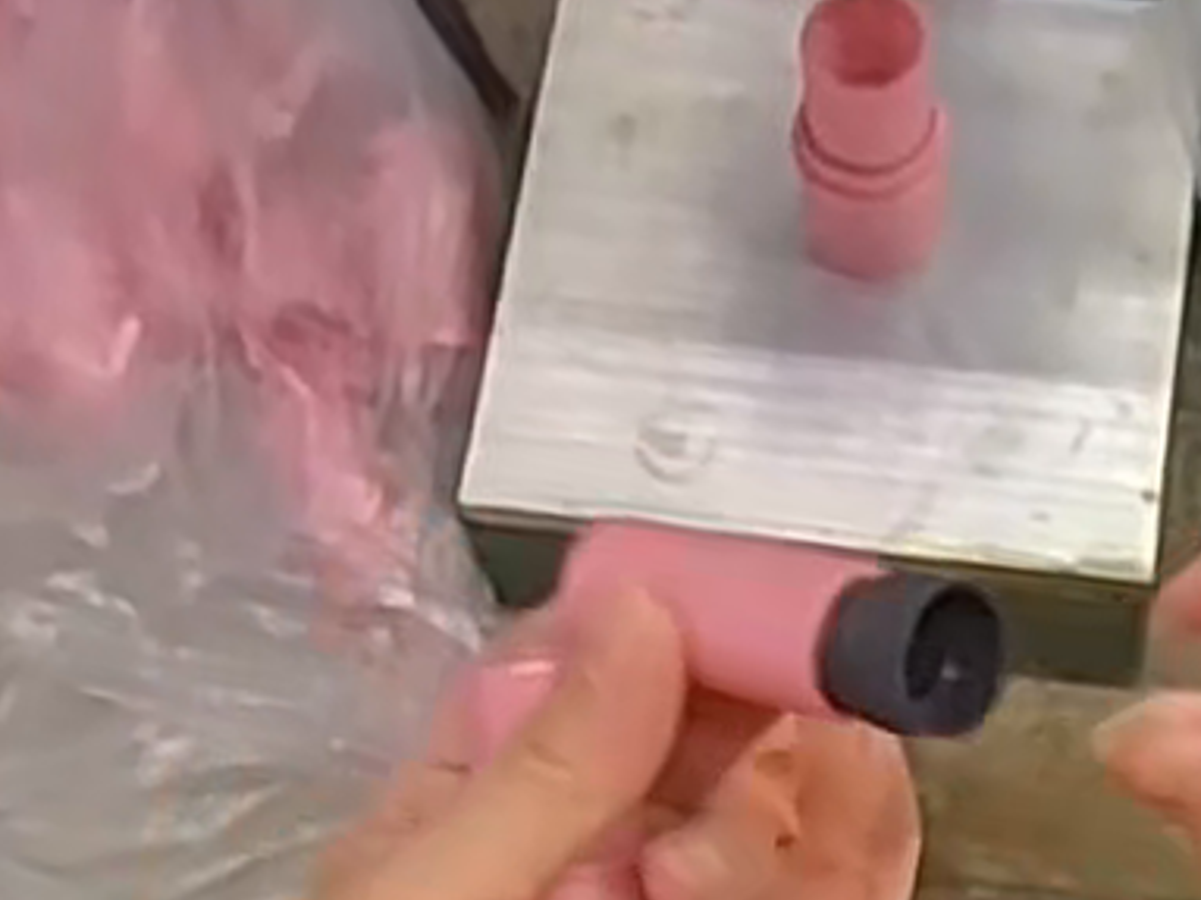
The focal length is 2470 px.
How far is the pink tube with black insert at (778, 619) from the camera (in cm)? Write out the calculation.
Edge pixels: (560, 579), (1004, 674)
Physical size ~ 5.9 cm
Size in pixels = sqrt((1004 - 560)**2 + (674 - 579)**2) = 454 px
Depth = focal length * physical size / size in pixels = 2470 * 5.9 / 454 = 32.1 cm
